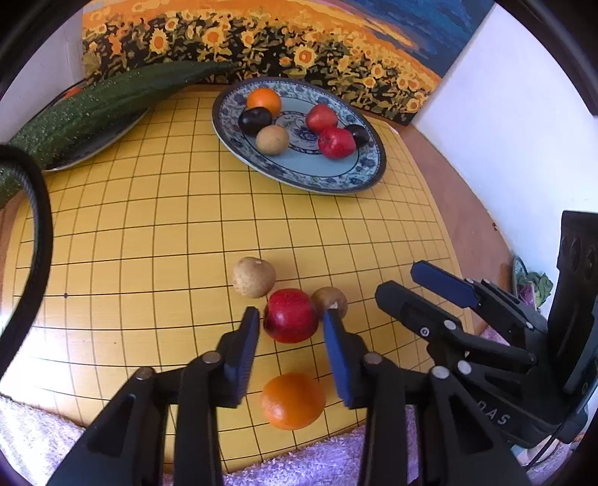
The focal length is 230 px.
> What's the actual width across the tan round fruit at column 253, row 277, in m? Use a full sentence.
The tan round fruit at column 253, row 277 has a width of 0.024 meters.
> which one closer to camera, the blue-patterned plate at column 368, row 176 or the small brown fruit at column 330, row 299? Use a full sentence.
Of the small brown fruit at column 330, row 299 and the blue-patterned plate at column 368, row 176, the one nearer the lens is the small brown fruit.
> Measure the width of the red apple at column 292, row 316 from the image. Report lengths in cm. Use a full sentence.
The red apple at column 292, row 316 measures 2.9 centimeters across.
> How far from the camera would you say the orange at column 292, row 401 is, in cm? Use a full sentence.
The z-distance from the camera to the orange at column 292, row 401 is 9.6 centimeters.
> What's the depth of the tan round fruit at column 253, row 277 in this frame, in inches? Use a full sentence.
Along the camera's viewing axis, the tan round fruit at column 253, row 277 is 4.8 inches out.
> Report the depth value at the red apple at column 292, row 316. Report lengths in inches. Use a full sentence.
The distance between the lens and the red apple at column 292, row 316 is 4.4 inches.
